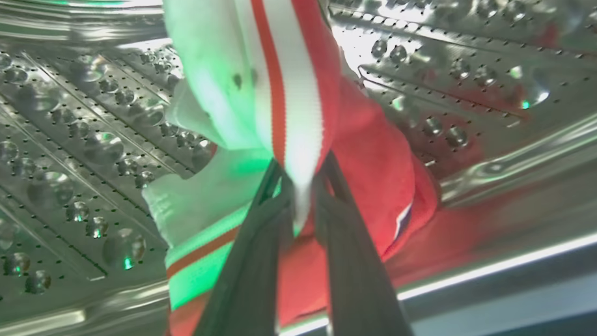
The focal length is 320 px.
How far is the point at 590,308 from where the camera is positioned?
0.104 meters

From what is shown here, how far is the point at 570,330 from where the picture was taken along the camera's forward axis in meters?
0.106

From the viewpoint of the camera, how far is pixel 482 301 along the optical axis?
0.118 metres

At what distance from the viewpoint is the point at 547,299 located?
11.2 cm

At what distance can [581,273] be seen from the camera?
0.350 ft

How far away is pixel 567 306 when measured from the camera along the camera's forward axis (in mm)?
108

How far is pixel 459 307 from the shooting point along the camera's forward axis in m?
0.116
